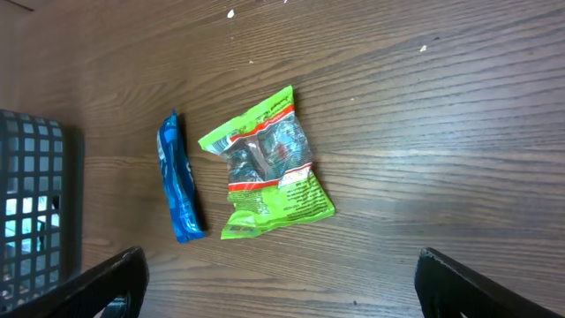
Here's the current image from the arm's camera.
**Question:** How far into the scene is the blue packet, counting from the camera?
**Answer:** Around 419 mm.

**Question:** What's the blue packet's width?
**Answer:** Around 40 mm.

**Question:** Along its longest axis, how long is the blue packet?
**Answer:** Around 187 mm.

